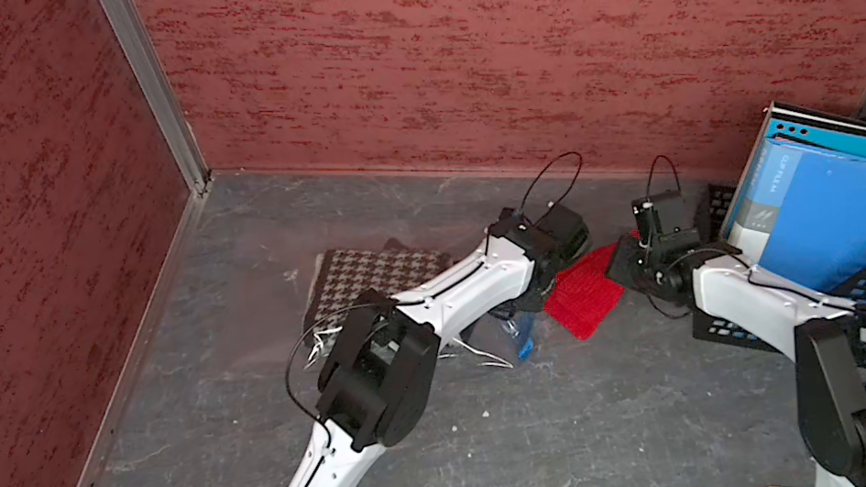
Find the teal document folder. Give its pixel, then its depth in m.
(783, 126), 0.876 m
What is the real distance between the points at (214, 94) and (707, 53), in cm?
81.7
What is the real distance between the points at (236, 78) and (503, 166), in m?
0.490
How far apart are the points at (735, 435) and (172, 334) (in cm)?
84.5
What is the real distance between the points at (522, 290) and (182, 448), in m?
0.531
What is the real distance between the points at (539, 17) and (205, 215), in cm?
67.0
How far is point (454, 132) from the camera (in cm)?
118.0
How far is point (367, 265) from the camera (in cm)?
104.5
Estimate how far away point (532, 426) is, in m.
0.929
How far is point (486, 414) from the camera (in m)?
0.940
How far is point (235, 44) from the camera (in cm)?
105.2
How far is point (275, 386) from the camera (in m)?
0.964
